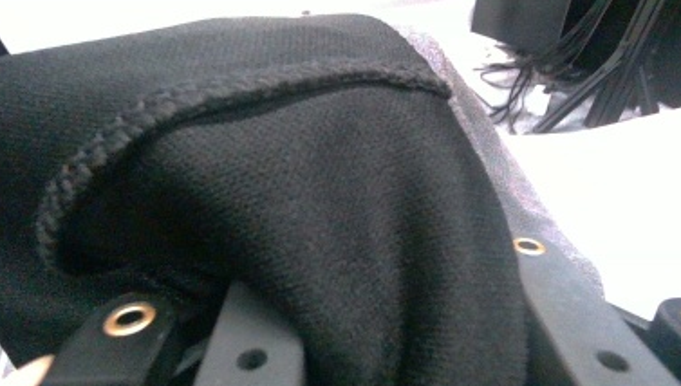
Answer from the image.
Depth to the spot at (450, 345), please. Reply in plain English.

Maybe 2.3in.

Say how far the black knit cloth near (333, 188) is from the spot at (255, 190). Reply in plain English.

They're about 0.5in apart.

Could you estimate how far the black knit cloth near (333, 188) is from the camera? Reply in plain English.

Estimated at 2.6in.

